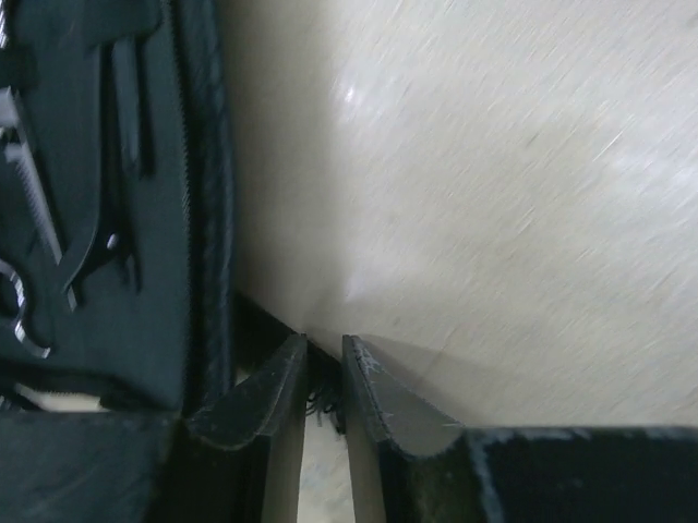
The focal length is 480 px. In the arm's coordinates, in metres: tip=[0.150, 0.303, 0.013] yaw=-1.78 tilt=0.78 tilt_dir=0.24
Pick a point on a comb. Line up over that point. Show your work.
Comb: pixel (326, 396)
Where the gripper would land: (333, 345)
Offset right in the picture ~ -0.002 m
Offset up in the picture ~ -0.017 m
Picture right, in the arm's axes = (cos(yaw), sin(yaw)) = (cos(-1.78), sin(-1.78)) = (-0.208, -0.978)
Picture up, in the arm's axes = (-sin(yaw), cos(yaw)) = (0.978, -0.208)
Move = offset right * picture right + offset up * picture up = -0.002 * (-0.208, -0.978) + (-0.017) * (0.978, -0.208) = (-0.016, 0.005) m
Target = tip + move = (0.150, 0.303) + (-0.016, 0.005) = (0.134, 0.308) m
Length of the move = sqrt((-0.016)**2 + 0.005**2) = 0.017 m
Lined up before the move (within 0.02 m)? 0.017 < 0.02, so yes
